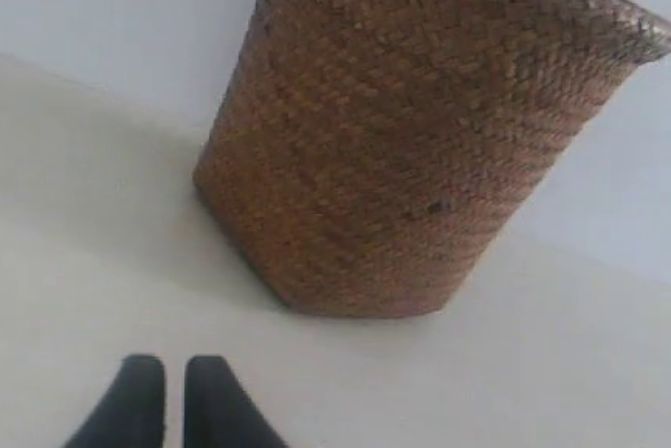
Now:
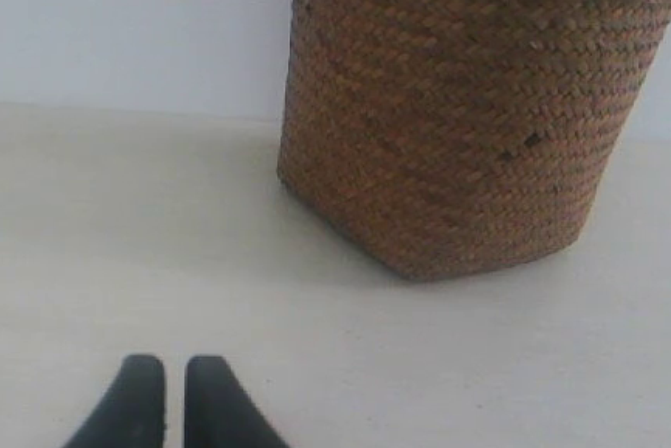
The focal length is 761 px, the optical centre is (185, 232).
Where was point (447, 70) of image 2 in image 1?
[379, 122]
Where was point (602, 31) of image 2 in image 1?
[521, 125]
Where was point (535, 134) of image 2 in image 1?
[438, 202]
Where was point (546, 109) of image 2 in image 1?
[454, 182]
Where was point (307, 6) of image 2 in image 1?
[266, 25]
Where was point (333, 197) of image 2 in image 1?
[241, 213]
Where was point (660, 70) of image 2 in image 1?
[547, 176]
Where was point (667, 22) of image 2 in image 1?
[575, 133]
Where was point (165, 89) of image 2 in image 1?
[101, 63]
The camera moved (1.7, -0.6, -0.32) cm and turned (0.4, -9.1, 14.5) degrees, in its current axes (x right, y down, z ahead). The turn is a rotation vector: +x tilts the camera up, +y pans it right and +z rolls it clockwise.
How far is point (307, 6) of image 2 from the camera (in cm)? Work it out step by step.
Match in image 1: (266, 25)
Lens distortion: small
With the camera's turn undone = (266, 25) rotated by (-0.4, 9.1, -14.5) degrees = (334, -4)
Parallax in x = 334 − 307 = 27 px
Pixels from centre = 334 − 185 = 149 px
Depth = (focal length × move right − pixels from centre × move ahead) ÷ parallax = (761 × 1.7 − 149 × (-0.32)) ÷ 27 = (1293.7 − (-47.68)) ÷ 27 = 1341.38 ÷ 27 = 49.7 cm
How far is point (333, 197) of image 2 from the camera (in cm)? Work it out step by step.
Match in image 1: (241, 213)
Lens distortion: small
With the camera's turn undone = (241, 213) rotated by (-0.4, 9.1, -14.5) degrees = (358, 189)
Parallax in x = 358 − 333 = 25 px
Pixels from centre = 358 − 185 = 173 px
Depth = (focal length × move right − pixels from centre × move ahead) ÷ parallax = (761 × 1.7 − 173 × (-0.32)) ÷ 25 = (1293.7 − (-55.36)) ÷ 25 = 1349.06 ÷ 25 = 54.0 cm
